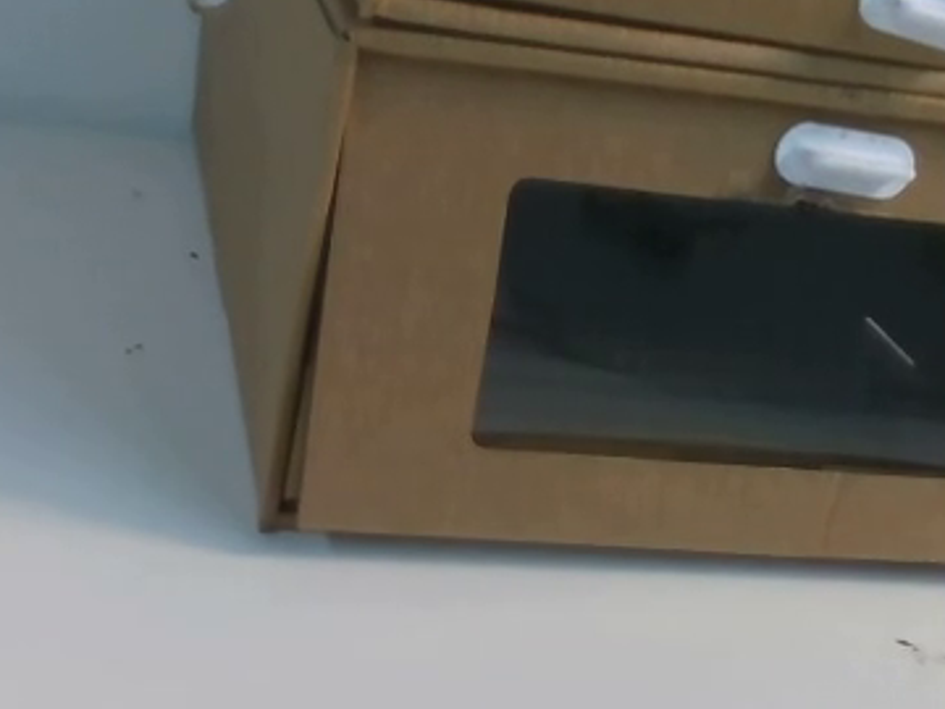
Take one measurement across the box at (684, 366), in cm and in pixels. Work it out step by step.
Real size ≈ 13.1 cm
Edge pixels: (639, 547), (757, 74)
Size in the image = √((757 - 639)² + (547 - 74)²) = 487 px
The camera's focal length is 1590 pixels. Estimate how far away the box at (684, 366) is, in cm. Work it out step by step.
Distance = focal length × real size / size in the image = 1590 × 13.1 / 487 = 42.8 cm
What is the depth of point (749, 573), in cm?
45.7
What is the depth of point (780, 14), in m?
0.380
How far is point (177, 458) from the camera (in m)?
0.450
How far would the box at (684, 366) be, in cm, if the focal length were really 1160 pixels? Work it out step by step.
Distance = focal length × real size / size in the image = 1160 × 13.1 / 487 = 31.2 cm
